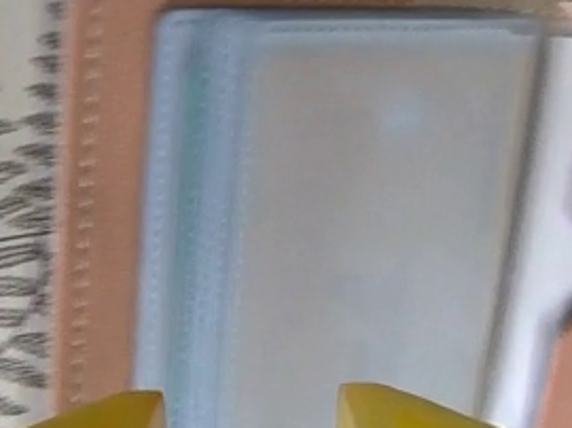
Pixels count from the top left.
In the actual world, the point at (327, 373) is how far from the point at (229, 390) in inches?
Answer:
0.7 inches
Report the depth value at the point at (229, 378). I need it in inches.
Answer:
5.2 inches
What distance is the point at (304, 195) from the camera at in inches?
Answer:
5.0 inches
